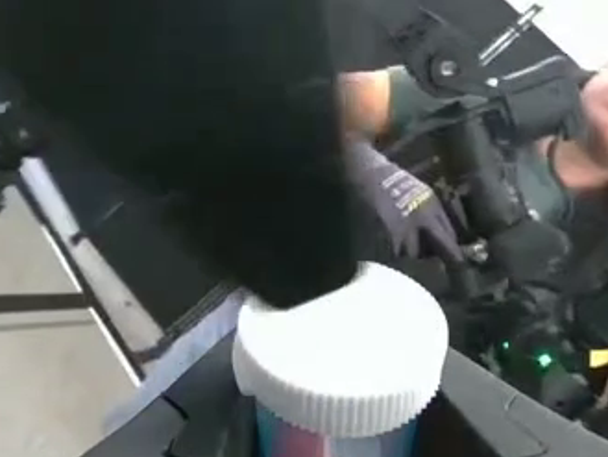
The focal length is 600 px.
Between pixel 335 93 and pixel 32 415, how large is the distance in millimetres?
1754

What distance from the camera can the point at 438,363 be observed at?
72 millimetres

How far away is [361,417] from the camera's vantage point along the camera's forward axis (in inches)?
2.61

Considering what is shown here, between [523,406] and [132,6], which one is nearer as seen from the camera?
[132,6]

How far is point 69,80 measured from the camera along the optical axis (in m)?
0.043

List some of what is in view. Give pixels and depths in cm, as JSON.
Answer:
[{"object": "pink medicine bottle", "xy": [335, 391], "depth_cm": 6.5}]

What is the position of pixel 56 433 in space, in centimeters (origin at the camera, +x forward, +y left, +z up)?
(156.8, 67.6, -55.9)

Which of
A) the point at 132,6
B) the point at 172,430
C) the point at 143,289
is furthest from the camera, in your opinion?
the point at 143,289

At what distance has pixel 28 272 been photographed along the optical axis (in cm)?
196.2

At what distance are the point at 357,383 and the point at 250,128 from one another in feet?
0.108

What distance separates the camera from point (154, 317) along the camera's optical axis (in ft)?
7.481

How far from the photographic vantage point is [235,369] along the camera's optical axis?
0.075 meters

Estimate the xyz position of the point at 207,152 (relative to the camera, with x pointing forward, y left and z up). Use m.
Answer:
(0.048, 0.008, 0.006)

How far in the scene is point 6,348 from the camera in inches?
65.03

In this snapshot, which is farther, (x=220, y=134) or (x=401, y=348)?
(x=401, y=348)

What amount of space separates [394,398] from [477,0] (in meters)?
2.223

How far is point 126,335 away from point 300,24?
219.3 cm

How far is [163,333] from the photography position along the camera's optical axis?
7.466 ft
